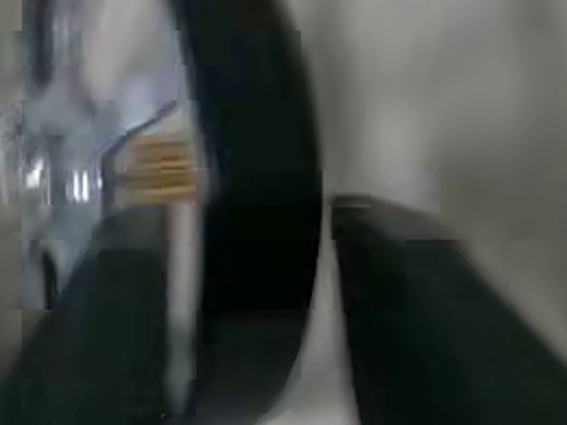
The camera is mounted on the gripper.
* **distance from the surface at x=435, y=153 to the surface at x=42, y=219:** 6.4 cm
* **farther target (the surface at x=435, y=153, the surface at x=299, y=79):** the surface at x=435, y=153
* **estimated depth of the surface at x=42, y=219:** 14.1 cm
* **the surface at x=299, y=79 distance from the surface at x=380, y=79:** 4.2 cm
